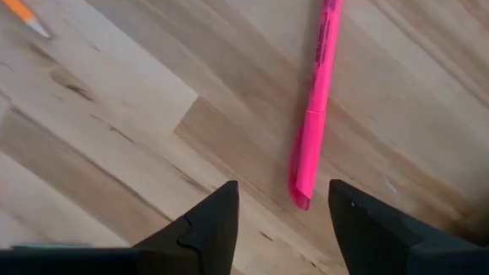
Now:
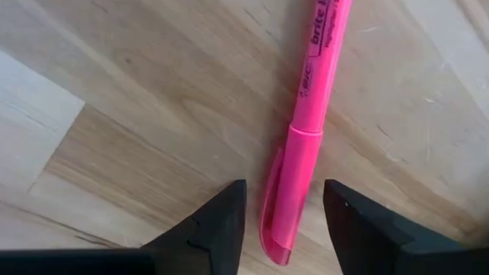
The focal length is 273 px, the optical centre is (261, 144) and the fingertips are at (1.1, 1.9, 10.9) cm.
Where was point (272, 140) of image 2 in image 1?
[296, 121]
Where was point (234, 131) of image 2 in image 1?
[274, 114]
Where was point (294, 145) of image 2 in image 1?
[309, 121]
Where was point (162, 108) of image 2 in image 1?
[236, 99]
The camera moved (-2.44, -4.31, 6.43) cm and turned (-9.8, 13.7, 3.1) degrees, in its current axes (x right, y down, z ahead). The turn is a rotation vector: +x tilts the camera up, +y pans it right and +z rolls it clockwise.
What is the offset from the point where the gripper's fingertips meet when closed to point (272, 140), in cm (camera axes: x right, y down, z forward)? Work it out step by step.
Match in image 1: (296, 121)
Lens distortion: small
With the camera's turn undone = (296, 121) rotated by (9.8, -13.7, -3.1) degrees = (228, 73)
Shift in y = 73 - 140 = -67 px
Pixels from centre = 73 - 144 = -71 px
Depth = (focal length × move down - pixels from centre × move ahead) / shift = (273 × (-4.31) - (-71) × 6.43) / (-67) = (-1176.63 - (-456.53)) / (-67) = -720.1 / (-67) = 10.7 cm
Right of the camera = (x - centre x) × depth / focal length = (272 - 261) × 10.7 / 273 = 0.4 cm
Down from the camera = (y - centre y) × depth / focal length = (140 - 144) × 10.7 / 273 = -0.2 cm
Offset = (right, down, depth) - fingertips = (0.4, -0.2, 10.7) - (1.1, 1.9, 10.9) = (-0.7, -2.1, -0.2) cm
Would the fingertips close on that exact spot? no
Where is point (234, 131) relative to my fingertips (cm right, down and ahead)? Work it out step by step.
Match in image 1: (274, 114)
Lens distortion: small
With the camera's turn undone = (274, 114) rotated by (9.8, -13.7, -3.1) degrees = (204, 65)
Shift in y = 65 - 131 = -66 px
Pixels from centre = 65 - 144 = -79 px
Depth = (focal length × move down - pixels from centre × move ahead) / shift = (273 × (-4.31) - (-79) × 6.43) / (-66) = (-1176.63 - (-507.97)) / (-66) = -668.66 / (-66) = 10.1 cm
Right of the camera = (x - centre x) × depth / focal length = (234 - 261) × 10.1 / 273 = -1.0 cm
Down from the camera = (y - centre y) × depth / focal length = (131 - 144) × 10.1 / 273 = -0.5 cm
Offset = (right, down, depth) - fingertips = (-1.0, -0.5, 10.1) - (1.1, 1.9, 10.9) = (-2.1, -2.4, -0.8) cm
Would the fingertips close on that exact spot? no
